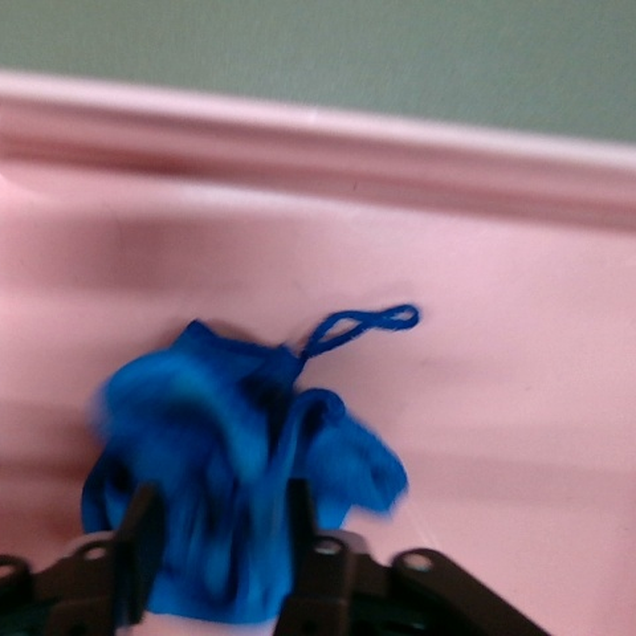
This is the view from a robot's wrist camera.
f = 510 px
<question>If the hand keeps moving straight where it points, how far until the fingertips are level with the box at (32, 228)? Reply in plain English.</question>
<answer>The remaining forward travel before the fingers are even with the box at (32, 228) is 1.7 inches.</answer>
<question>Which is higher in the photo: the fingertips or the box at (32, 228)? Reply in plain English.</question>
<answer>In the photo, the box at (32, 228) appears higher than the fingertips.</answer>
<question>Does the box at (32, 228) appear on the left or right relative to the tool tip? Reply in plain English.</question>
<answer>From the hand's current position, the box at (32, 228) is to the left.</answer>
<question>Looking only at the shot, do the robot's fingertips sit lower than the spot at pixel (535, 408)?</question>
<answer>Yes.</answer>
